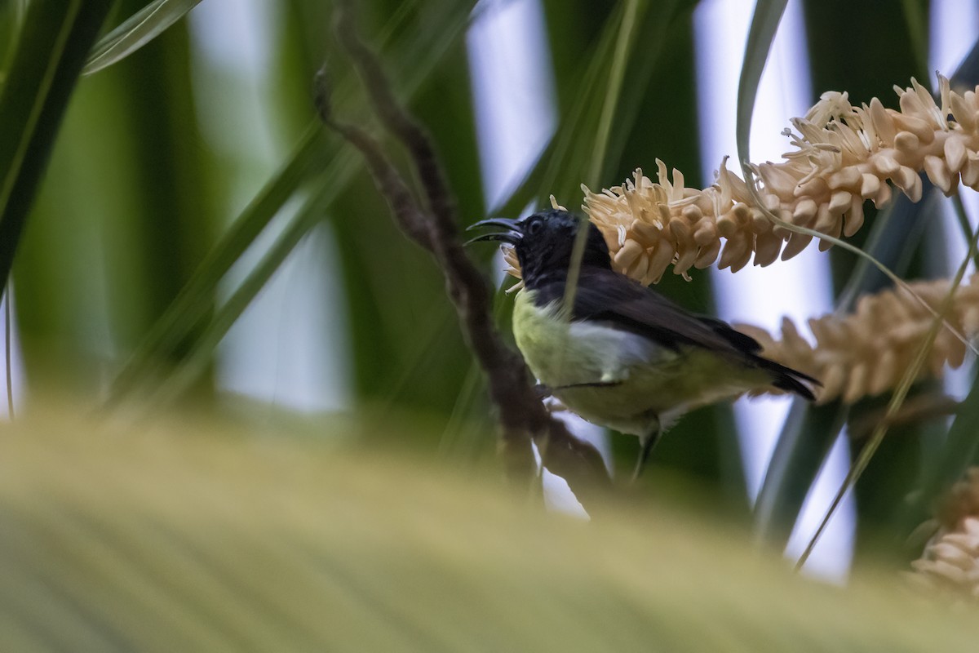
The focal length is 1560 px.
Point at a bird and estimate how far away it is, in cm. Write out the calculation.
Pixel: (622, 338)
Edge pixels: (469, 241), (812, 399)
Size in the image = √((812 - 469)² + (399 - 241)²) = 378 px
Physical size ≈ 9.6 cm
Distance from the camera = focal length × physical size / size in the image = 1560 × 9.6 / 378 = 39.6 cm
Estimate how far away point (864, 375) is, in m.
0.320
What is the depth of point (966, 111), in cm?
29.5
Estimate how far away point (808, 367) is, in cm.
32.8
